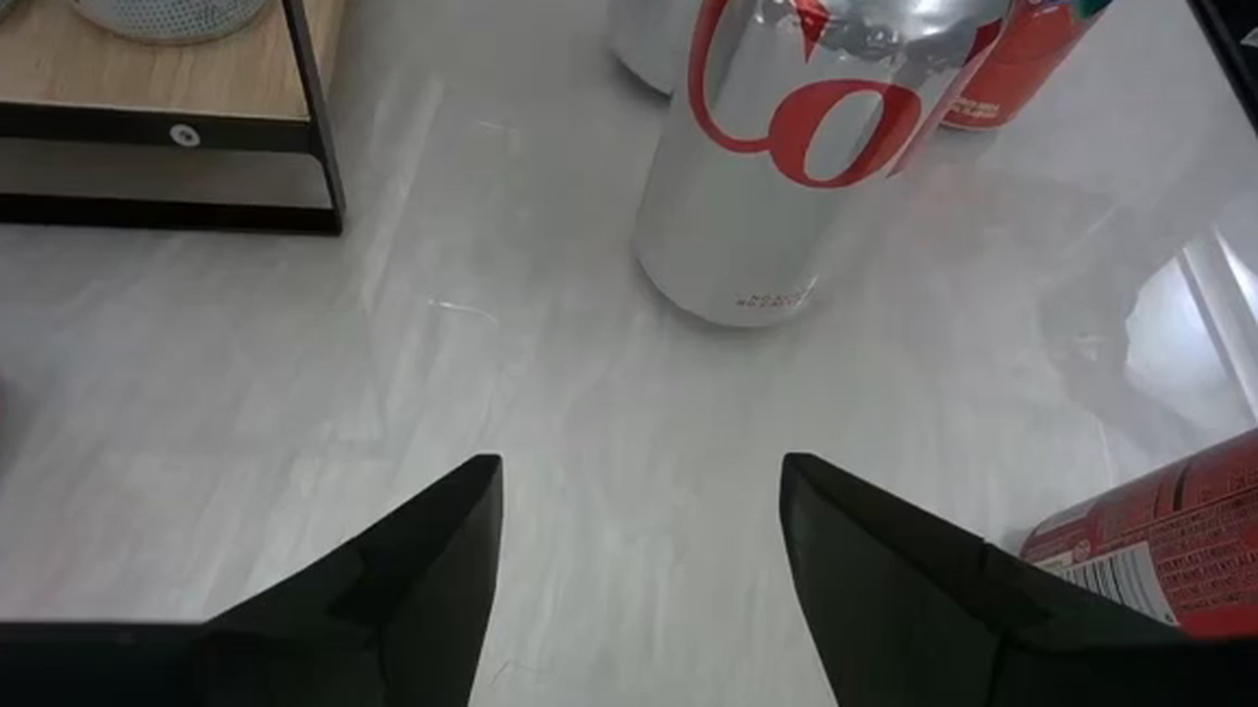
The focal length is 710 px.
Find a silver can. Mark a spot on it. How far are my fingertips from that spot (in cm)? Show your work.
Where the fingertips would meet: at (637, 483), depth ≈ 11.0 cm
Silver can: at (839, 44), depth ≈ 13.7 cm
Ahead = object depth - fingertip depth = 13.7 - 11.0 = 2.7 cm
Right of the fingertips ≈ 4.2 cm
Down from the fingertips ≈ -8.1 cm
Distance = √(ahead² + right² + down²) = √(2.7² + 4.2² + (-8.1)²) = 9.5 cm
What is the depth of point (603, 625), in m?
0.180
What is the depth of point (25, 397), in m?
0.188
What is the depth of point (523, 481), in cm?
19.6
